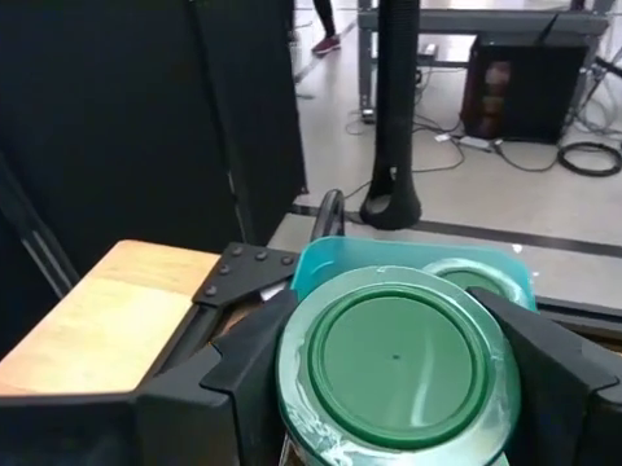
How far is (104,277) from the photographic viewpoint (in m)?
0.339

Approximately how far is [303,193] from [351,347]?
179.9 centimetres

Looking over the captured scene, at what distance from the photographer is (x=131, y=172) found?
0.974m

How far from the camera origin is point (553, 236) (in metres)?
1.554

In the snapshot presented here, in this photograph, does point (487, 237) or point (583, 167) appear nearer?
point (487, 237)

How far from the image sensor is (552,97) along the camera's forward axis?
1.948 meters

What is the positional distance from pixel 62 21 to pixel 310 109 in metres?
1.871

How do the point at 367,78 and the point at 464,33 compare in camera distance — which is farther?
the point at 367,78

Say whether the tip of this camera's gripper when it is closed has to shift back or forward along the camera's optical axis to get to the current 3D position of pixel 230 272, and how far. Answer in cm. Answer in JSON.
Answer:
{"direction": "forward", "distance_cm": 18.9}

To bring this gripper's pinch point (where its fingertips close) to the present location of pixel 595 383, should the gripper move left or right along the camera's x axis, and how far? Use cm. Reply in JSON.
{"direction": "right", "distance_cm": 2.3}

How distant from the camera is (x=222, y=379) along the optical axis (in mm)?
61

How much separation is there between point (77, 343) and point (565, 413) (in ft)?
1.007

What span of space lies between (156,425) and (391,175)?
1.574 metres

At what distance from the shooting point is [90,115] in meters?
0.854

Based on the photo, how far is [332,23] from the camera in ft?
10.352

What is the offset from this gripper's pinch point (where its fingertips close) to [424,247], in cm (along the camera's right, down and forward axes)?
(4.9, -1.1, 13.0)

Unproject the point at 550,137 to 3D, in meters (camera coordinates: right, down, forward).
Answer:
(1.220, -0.486, 2.064)

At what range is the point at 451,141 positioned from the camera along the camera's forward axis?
217.3cm

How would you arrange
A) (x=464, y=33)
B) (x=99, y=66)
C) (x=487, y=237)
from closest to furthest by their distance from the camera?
(x=99, y=66), (x=487, y=237), (x=464, y=33)

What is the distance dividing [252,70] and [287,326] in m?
1.314

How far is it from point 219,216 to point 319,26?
281.9 centimetres

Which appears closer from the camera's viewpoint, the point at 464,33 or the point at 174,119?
the point at 174,119

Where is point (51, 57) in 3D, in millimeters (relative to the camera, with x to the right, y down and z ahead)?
(-455, -309, 763)

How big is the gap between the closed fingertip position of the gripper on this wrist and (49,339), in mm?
276

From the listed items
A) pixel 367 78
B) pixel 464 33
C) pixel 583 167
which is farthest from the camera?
pixel 367 78

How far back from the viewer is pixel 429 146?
2.146 m

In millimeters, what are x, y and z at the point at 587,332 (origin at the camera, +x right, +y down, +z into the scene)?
(172, 61, 248)
